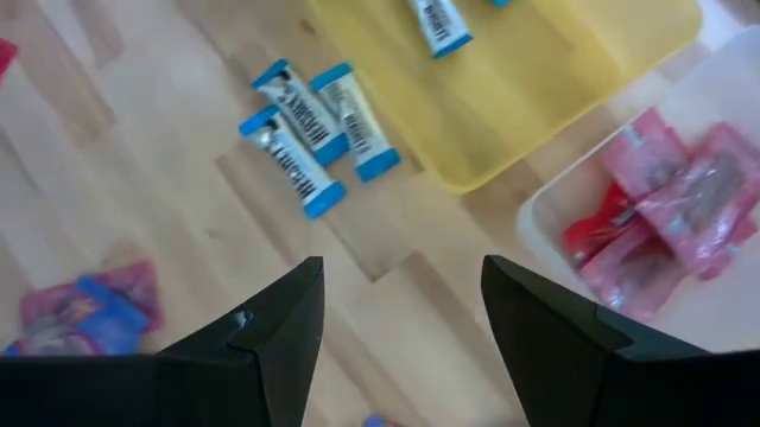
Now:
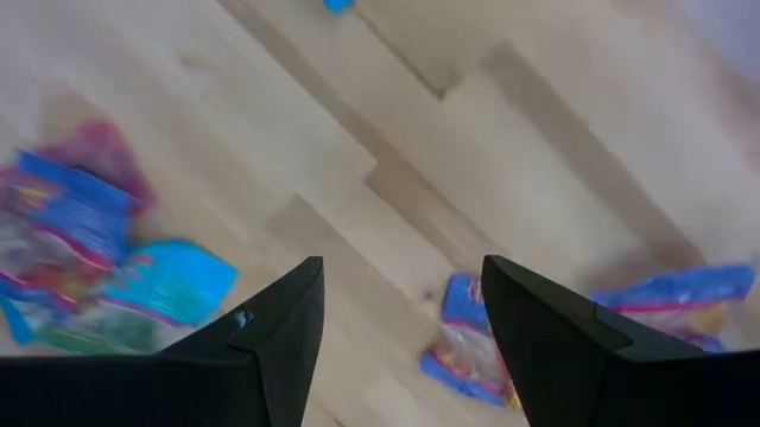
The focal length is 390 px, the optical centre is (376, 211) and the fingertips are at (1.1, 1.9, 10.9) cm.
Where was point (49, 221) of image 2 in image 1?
[83, 328]
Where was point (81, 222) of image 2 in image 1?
[106, 331]
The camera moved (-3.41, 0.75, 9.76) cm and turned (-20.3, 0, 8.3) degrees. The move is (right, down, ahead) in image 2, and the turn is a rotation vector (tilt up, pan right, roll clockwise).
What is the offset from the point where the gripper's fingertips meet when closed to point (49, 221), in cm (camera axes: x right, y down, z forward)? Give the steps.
In image 1: (83, 328)
Lens distortion: small
Corrected for the turn = (83, 328) rotated by (20.3, 0, -8.3) degrees = (109, 225)
Shift in x = 109 - 49 = 60 px
Pixels from centre = 109 - 376 = -267 px
Depth = (focal length * move right - pixels from centre * move ahead) / shift = (390 * (-3.41) - (-267) * 9.76) / 60 = (-1329.9 - (-2605.92)) / 60 = 1276.02 / 60 = 21.3 cm
Right of the camera ≈ -18.1 cm
Down from the camera ≈ 0.5 cm
From the fingertips = (right, down, depth) - fingertips = (-18.1, 0.5, 21.3) - (1.1, 1.9, 10.9) = (-19.2, -1.4, 10.4) cm
Between the fingers? no
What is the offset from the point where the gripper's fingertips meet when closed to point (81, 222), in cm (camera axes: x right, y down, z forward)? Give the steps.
In image 1: (106, 331)
Lens distortion: small
Corrected for the turn = (106, 331) rotated by (20.3, 0, -8.3) degrees = (131, 225)
Shift in x = 131 - 81 = 50 px
Pixels from centre = 131 - 376 = -245 px
Depth = (focal length * move right - pixels from centre * move ahead) / shift = (390 * (-3.41) - (-245) * 9.76) / 50 = (-1329.9 - (-2391.2)) / 50 = 1061.3 / 50 = 21.2 cm
Right of the camera ≈ -16.3 cm
Down from the camera ≈ 0.6 cm
From the fingertips = (right, down, depth) - fingertips = (-16.3, 0.6, 21.2) - (1.1, 1.9, 10.9) = (-17.4, -1.3, 10.3) cm
Between the fingers? no
